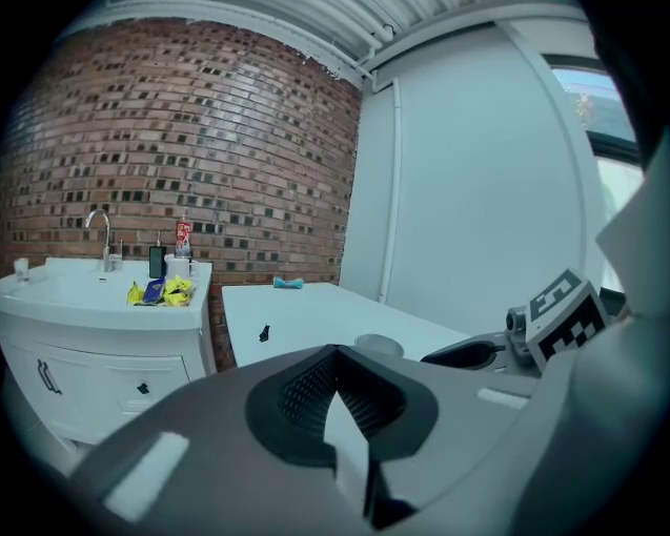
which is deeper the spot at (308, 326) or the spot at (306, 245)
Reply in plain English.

The spot at (306, 245), it's more distant.

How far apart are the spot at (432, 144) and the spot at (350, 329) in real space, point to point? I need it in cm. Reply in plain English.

Looks like 98.2 cm.

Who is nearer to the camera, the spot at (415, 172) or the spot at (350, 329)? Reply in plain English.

It's the spot at (350, 329).

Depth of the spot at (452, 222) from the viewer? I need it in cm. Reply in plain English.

I'd estimate 61.0 cm.

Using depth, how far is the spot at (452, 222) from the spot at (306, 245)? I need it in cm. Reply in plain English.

Best guess: 80.1 cm.

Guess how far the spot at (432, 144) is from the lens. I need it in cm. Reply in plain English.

The camera is 63.7 cm from the spot at (432, 144).

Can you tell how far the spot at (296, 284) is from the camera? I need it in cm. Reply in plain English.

Around 72.8 cm.

